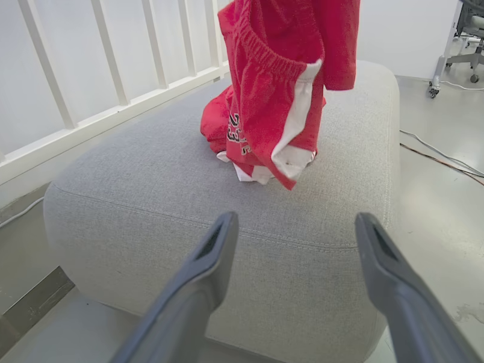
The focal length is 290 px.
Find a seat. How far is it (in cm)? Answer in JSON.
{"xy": [172, 179], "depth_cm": 39.9}
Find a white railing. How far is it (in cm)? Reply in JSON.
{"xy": [21, 161], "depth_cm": 60.8}
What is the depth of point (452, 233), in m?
0.854
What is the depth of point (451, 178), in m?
1.122
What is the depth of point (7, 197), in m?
0.758
